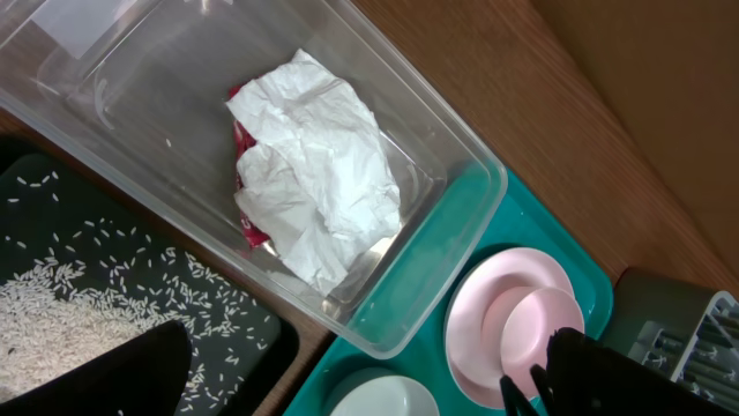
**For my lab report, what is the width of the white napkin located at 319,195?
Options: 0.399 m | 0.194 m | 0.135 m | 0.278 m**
0.135 m

